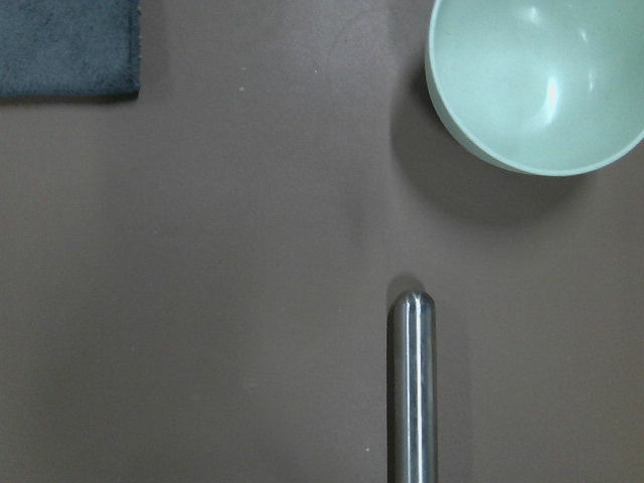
Operator: Estimate depth: pixel (554, 82). [centimeters] Format: JSON
Robot: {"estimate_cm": 28.9}
Operator: Work out how far pixel (257, 114) is from pixel (554, 82). [centimeters] Format: JSON
Robot: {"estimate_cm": 18.6}
Operator: Pixel (394, 364) is less than 20 cm from camera, true? Format: JSON
Robot: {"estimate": false}
Operator: the depth at pixel (274, 114) in centimeters? Format: JSON
Robot: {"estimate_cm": 28.5}
Operator: Let me know the depth of pixel (257, 114). [centimeters] Format: JSON
Robot: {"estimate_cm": 28.5}
Operator: How far does pixel (530, 187) sit from pixel (394, 364) in centimeters? Format: JSON
Robot: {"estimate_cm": 14.1}
Operator: From the viewpoint of this shot, is pixel (530, 187) under 10 cm away? Format: JSON
Robot: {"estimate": false}
Operator: depth of pixel (283, 87)
[centimeters] Format: JSON
Robot: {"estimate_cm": 28.6}
